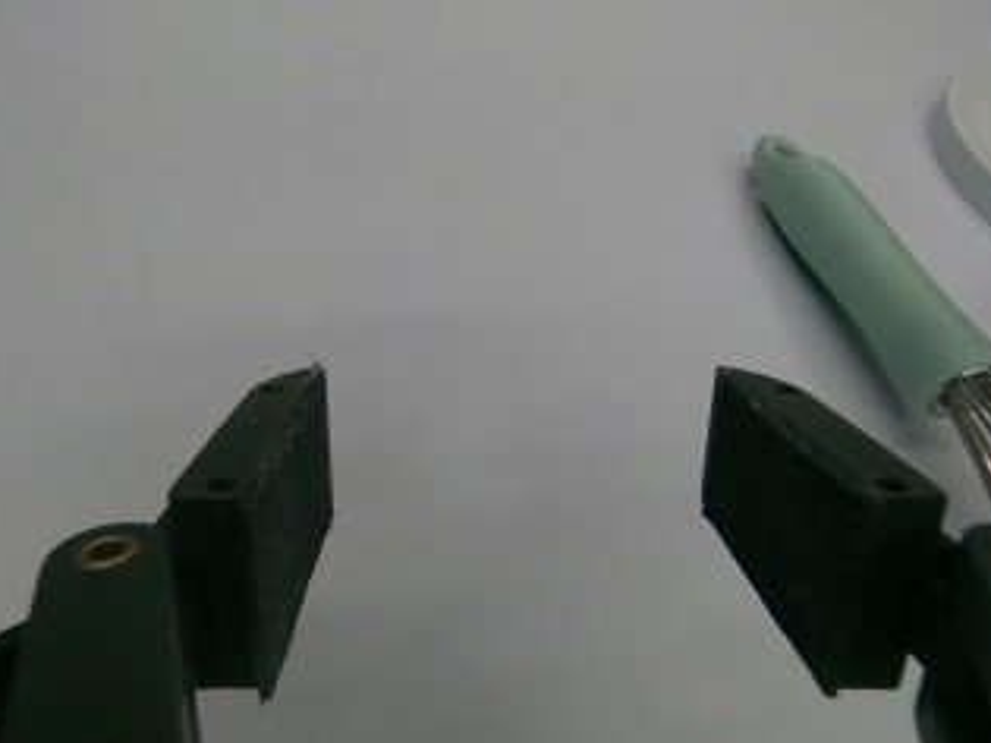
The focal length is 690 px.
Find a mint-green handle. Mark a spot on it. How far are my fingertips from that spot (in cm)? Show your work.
Where the fingertips would meet: pixel (505, 423), depth ≈ 11.4 cm
Mint-green handle: pixel (929, 347), depth ≈ 16.7 cm
Ahead = object depth − fingertip depth = 16.7 − 11.4 = 5.3 cm
Right of the fingertips ≈ 10.9 cm
Down from the fingertips ≈ -1.5 cm
Straight-line distance = √(ahead² + right² + down²) = √(5.3² + 10.9² + (-1.5)²) = 12.2 cm
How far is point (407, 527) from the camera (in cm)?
14.8
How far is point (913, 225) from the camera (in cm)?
24.2
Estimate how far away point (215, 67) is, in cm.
25.8
